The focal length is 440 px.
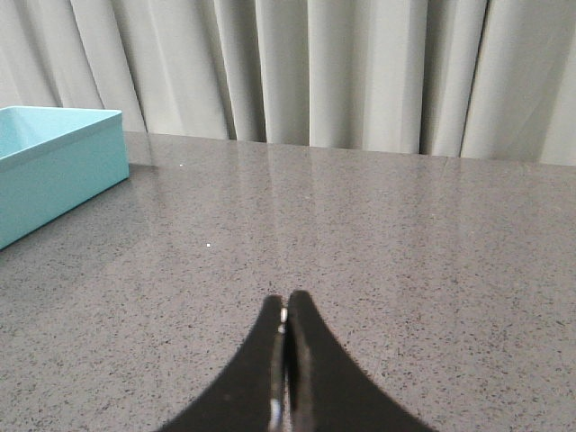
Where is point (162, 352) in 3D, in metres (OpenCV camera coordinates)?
(-0.097, 0.116, 0.353)

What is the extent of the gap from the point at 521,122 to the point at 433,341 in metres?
0.45

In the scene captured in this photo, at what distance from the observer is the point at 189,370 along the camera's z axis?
1.095 feet

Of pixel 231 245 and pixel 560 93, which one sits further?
pixel 560 93

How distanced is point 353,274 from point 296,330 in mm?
343

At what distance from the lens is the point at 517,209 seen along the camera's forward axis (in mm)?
523

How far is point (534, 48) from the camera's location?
600mm

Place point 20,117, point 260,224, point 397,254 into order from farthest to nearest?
point 20,117, point 260,224, point 397,254

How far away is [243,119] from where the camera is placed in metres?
0.82

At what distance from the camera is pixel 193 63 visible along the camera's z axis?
795mm

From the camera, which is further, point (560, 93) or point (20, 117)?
point (20, 117)

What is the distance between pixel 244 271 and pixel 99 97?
25.49 inches

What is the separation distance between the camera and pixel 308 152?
739 millimetres

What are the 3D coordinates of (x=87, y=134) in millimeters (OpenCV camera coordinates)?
(-264, -95, 596)

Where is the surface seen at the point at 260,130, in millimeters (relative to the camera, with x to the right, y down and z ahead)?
(-47, -144, 844)

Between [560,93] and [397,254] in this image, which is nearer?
[397,254]

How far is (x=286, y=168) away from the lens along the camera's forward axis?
681 millimetres

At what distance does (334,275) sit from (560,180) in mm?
364

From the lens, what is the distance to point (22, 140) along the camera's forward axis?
0.75 metres

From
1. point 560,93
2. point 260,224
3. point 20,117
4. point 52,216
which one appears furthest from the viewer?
point 20,117

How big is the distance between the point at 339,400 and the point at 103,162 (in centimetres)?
62.9

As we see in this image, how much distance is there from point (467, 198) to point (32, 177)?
527mm

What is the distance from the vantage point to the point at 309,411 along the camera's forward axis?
0.07m
